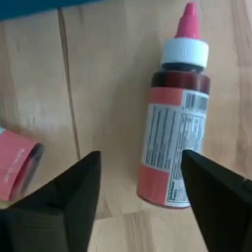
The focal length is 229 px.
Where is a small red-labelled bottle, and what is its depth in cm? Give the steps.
Pixel: (171, 129)
Opposite edges: (148, 100), (207, 108)
Apparent size = sqrt((207 - 148)**2 + (108 - 100)**2) = 60 px
Actual size ~ 3.3 cm
Depth = focal length * actual size / apparent size = 229 * 3.3 / 60 = 12.6 cm
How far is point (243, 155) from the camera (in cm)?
16.6
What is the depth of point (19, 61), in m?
0.139
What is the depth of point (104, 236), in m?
0.152
